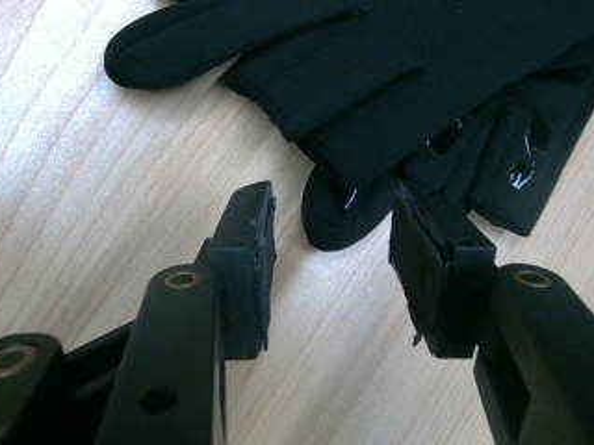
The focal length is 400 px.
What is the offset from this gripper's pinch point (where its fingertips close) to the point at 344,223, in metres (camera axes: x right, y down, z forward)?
(0.003, -0.002, 0.022)

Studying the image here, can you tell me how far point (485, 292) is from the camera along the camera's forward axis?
7.8cm

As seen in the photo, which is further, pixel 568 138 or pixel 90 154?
pixel 568 138

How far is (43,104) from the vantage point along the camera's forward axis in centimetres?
12.5

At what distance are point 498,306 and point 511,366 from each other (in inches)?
0.43

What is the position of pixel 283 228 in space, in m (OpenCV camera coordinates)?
(-0.005, 0.002, 0.140)

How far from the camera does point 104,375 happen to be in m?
0.067

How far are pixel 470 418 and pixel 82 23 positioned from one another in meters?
0.196

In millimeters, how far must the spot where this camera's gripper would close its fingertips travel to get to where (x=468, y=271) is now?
41

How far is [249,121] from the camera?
0.453 feet

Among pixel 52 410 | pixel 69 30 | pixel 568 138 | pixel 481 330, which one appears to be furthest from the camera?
pixel 568 138

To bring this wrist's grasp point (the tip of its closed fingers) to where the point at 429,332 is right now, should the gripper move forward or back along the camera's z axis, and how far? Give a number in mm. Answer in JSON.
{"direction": "back", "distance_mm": 26}

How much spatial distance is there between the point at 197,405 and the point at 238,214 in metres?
0.049

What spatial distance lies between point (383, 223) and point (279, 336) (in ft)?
0.181

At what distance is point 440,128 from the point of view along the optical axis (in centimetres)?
13.9

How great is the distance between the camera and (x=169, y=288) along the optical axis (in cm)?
7.3

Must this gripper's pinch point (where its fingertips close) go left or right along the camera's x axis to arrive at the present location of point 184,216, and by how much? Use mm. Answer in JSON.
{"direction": "left", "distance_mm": 49}

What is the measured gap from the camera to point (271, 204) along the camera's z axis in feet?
0.369

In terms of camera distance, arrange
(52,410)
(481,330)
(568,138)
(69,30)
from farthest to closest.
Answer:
(568,138)
(69,30)
(481,330)
(52,410)

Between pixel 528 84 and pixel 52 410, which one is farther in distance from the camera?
pixel 528 84

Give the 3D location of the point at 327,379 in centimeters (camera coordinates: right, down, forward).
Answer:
(1.1, 5.6, 14.3)

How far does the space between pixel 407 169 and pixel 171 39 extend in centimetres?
8.6

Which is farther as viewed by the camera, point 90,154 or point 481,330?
point 90,154

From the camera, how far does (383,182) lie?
0.136 meters

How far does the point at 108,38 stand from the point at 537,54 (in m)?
0.150

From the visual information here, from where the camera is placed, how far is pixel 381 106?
0.440ft

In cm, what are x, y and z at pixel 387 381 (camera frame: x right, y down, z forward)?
(3.3, 5.9, 14.8)
